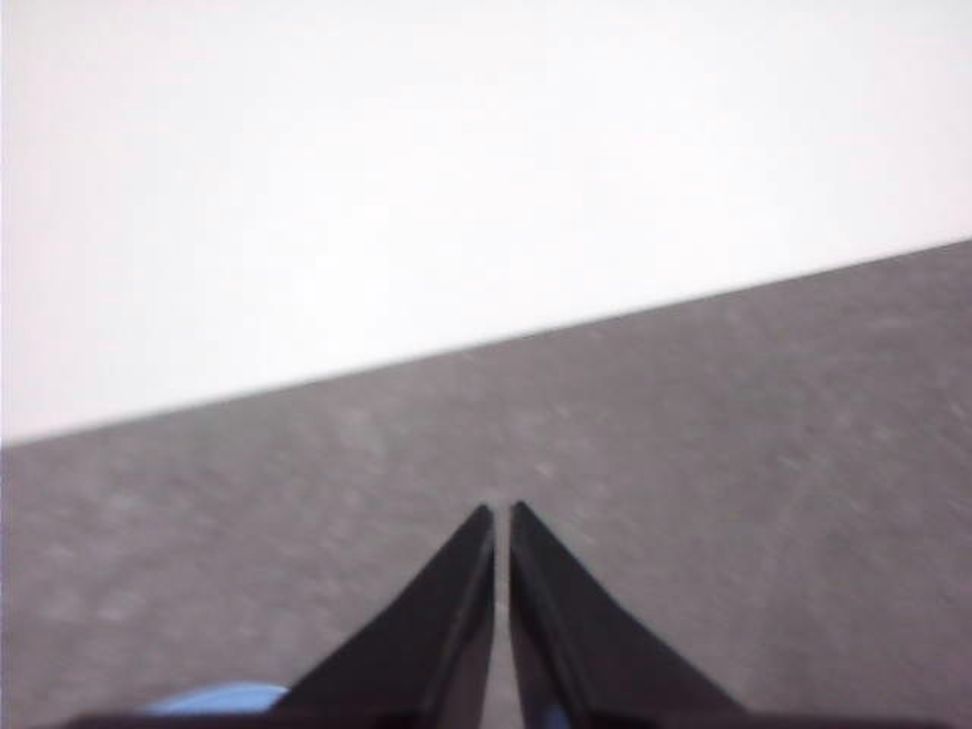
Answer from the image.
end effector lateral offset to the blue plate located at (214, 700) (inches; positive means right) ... -5.7
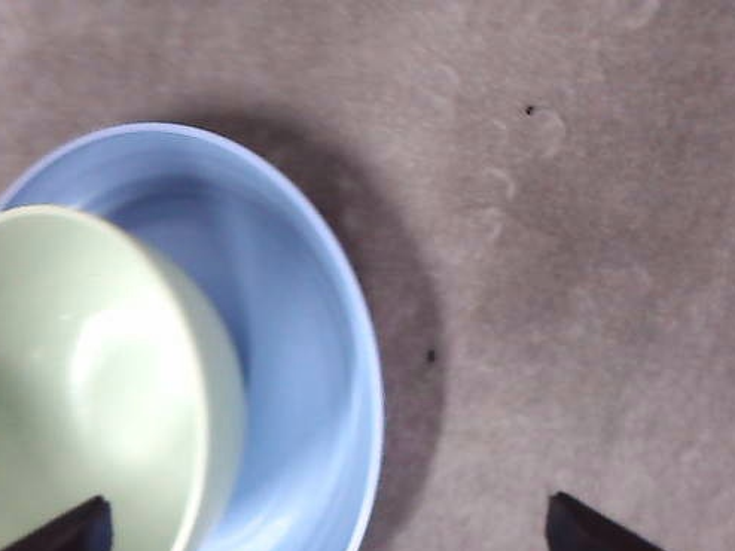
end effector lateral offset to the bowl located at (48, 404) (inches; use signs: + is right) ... -4.5
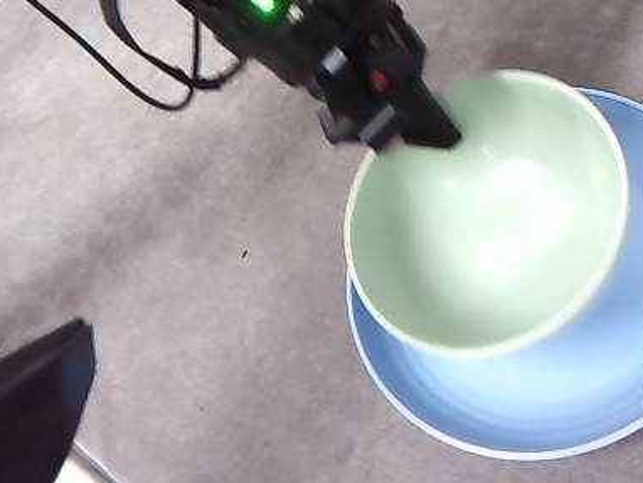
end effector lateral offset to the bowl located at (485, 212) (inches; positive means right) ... 2.3
